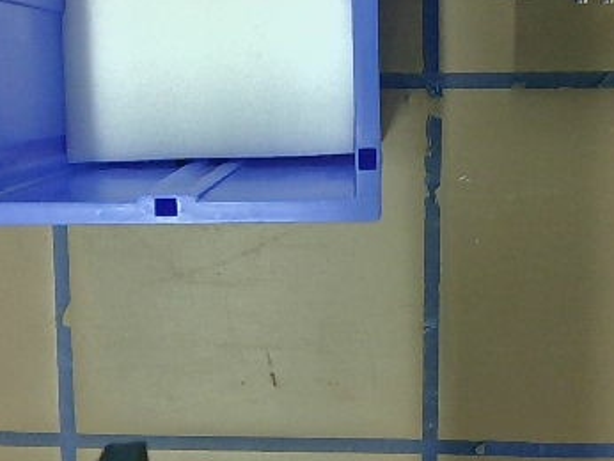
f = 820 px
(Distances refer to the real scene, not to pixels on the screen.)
The spot at pixel <504, 140> and the spot at pixel <421, 31> sit about 86 mm from each other.
From the spot at pixel <449, 318> to the spot at pixel <171, 348> it is 183 mm.
The spot at pixel <0, 415> and the spot at pixel <180, 93> are 259 mm apart.
From the viewpoint of this photo, the spot at pixel <504, 140> is 504 mm away.
In terms of distance to the camera, between the spot at pixel <0, 415> and the spot at pixel <180, 93> the larger belongs to the spot at pixel <0, 415>.
The range from the camera to the spot at pixel <421, 31> is 495 mm.
The spot at pixel <281, 277> sits 535 mm from the camera.
The distance between the lens and the spot at pixel <449, 318> is 530 mm.
